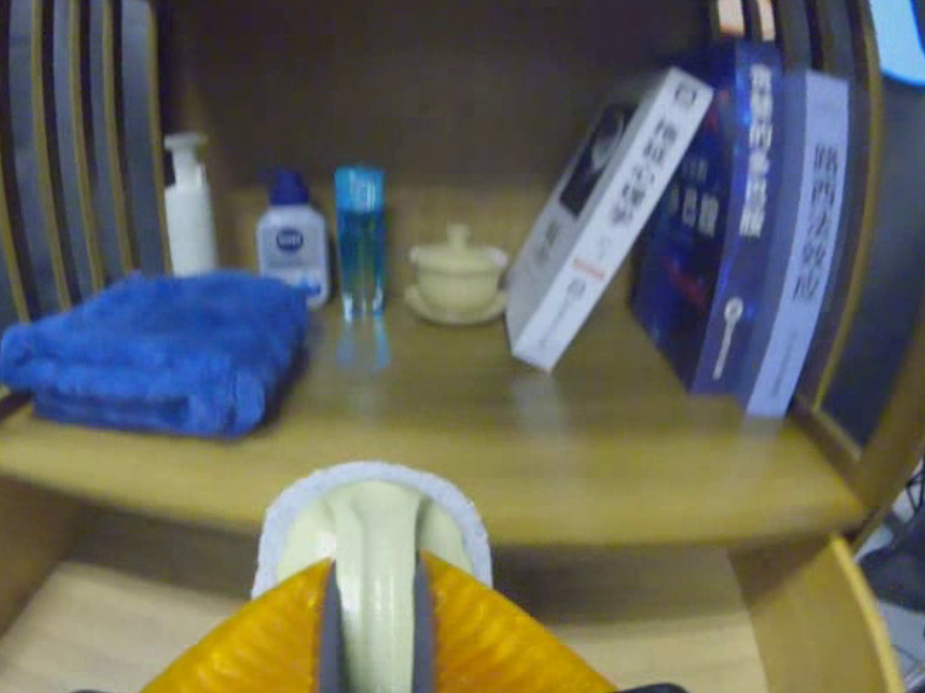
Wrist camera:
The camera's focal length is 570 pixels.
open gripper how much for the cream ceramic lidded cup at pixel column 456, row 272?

75 mm

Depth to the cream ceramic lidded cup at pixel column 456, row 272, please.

429 mm

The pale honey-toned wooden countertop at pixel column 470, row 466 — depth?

291 mm

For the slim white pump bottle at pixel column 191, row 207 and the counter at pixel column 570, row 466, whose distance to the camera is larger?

the slim white pump bottle

